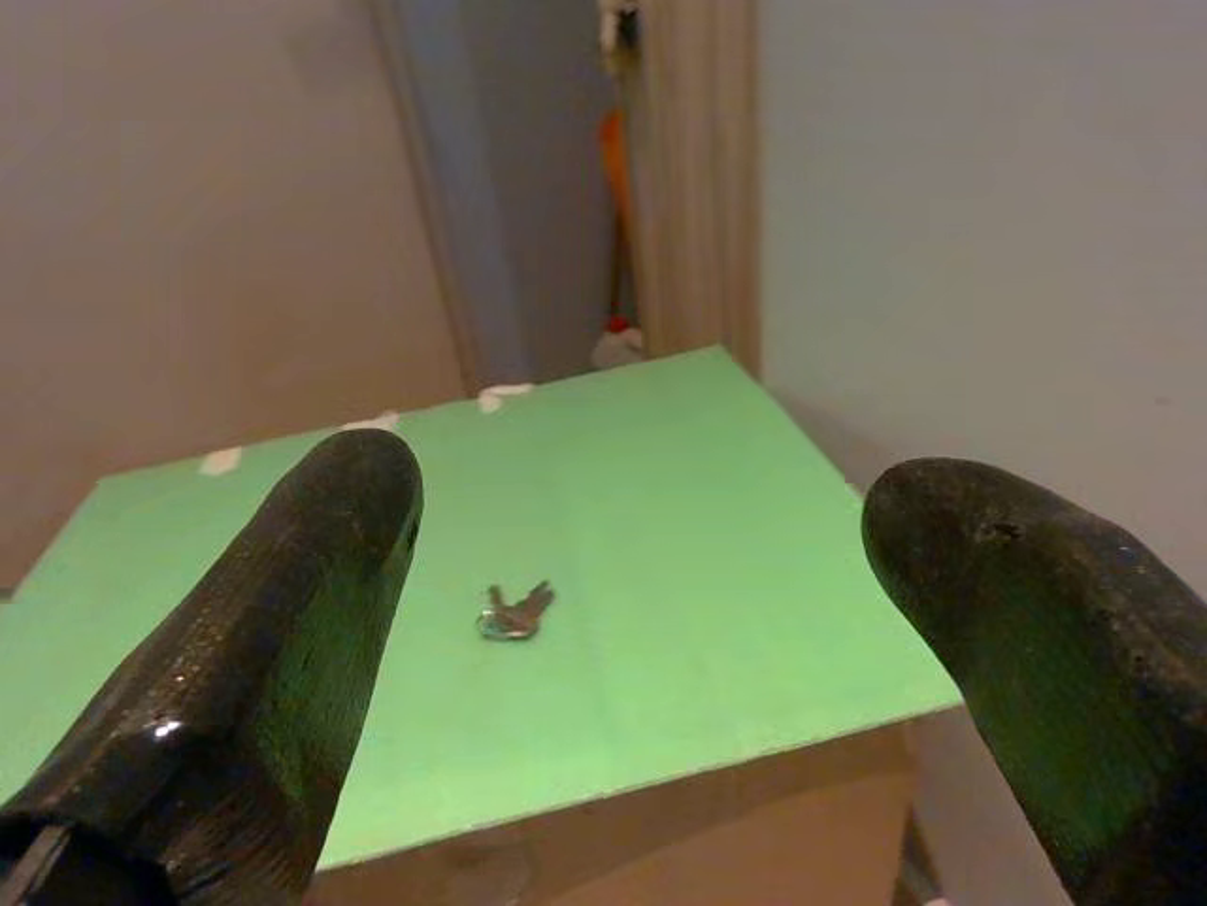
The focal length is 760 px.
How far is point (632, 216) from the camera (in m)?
1.001
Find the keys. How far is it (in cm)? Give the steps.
Pixel: (510, 614)
Edge pixels: (477, 615), (546, 610)
Size in pixels = √((546 − 477)² + (615 − 610)²) = 69 px
True size ≈ 4.0 cm
Depth = focal length × true size ÷ size in pixels = 760 × 4.0 ÷ 69 = 44.1 cm
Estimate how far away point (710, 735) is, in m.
0.343
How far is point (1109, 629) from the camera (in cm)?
6.4
